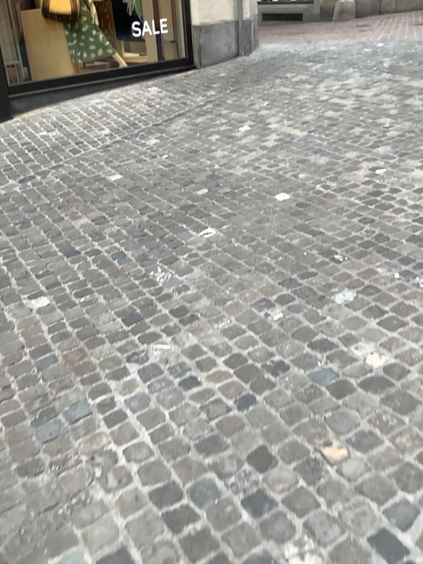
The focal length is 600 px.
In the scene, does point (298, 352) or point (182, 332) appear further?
point (182, 332)

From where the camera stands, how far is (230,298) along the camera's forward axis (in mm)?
2782

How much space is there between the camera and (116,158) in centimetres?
498

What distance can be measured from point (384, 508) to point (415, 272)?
1346 millimetres

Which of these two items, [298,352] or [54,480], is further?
[298,352]

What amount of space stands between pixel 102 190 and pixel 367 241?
210cm

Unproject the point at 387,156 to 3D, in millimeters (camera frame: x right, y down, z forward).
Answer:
(1215, -872, 4153)

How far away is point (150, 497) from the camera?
182cm

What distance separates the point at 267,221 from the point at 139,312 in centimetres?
107

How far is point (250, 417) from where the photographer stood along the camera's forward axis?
6.77 ft

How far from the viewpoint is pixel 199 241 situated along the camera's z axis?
133 inches

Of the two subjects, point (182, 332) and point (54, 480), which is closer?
point (54, 480)

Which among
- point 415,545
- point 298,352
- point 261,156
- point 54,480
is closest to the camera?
point 415,545

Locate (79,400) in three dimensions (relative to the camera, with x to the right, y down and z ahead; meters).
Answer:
(-0.50, 0.45, 2.30)

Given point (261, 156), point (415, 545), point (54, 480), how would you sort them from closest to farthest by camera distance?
point (415, 545), point (54, 480), point (261, 156)

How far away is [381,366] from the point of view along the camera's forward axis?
219cm

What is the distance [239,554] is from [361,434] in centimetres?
56

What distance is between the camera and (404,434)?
6.17 feet

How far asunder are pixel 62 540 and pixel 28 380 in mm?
861

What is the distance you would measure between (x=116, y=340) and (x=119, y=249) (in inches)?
36.8

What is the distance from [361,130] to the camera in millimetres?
4742

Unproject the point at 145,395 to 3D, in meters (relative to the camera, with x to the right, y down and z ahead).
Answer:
(-0.25, 0.42, 2.27)

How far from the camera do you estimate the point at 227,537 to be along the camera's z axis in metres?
1.66
